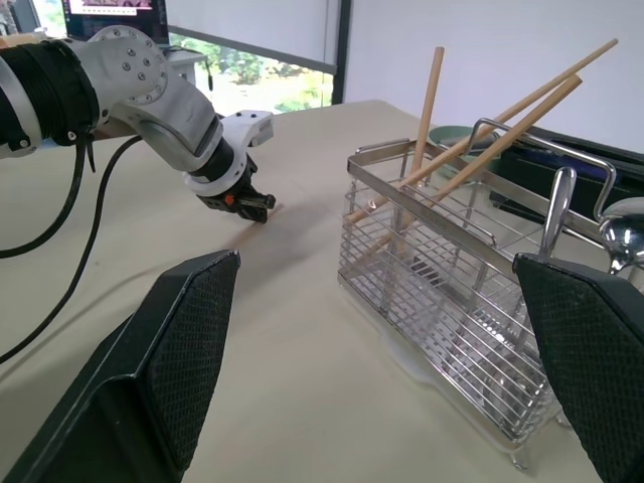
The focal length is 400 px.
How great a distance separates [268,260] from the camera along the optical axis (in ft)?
1.408

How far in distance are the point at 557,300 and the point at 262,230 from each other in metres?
0.408

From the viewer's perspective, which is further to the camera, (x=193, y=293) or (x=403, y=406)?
(x=403, y=406)

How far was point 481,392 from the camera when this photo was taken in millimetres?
290

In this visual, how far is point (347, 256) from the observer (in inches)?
14.99

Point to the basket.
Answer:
(453, 333)

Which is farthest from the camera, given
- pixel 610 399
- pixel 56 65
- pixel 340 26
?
pixel 340 26

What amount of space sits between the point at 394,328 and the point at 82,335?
0.868 ft

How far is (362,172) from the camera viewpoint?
0.985ft

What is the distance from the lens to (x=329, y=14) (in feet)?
3.385

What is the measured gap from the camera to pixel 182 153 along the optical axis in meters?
0.343

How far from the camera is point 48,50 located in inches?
9.97

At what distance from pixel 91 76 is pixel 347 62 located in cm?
90.9

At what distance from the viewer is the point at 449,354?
29.2 centimetres

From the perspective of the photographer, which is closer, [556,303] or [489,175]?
[556,303]

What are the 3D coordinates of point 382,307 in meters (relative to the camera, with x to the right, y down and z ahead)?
(0.059, 0.058, 0.351)

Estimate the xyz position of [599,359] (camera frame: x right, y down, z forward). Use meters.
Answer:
(0.049, 0.021, 0.069)

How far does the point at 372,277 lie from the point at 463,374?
0.121 metres

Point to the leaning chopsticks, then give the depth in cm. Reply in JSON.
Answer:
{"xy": [483, 132], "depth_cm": 28.2}
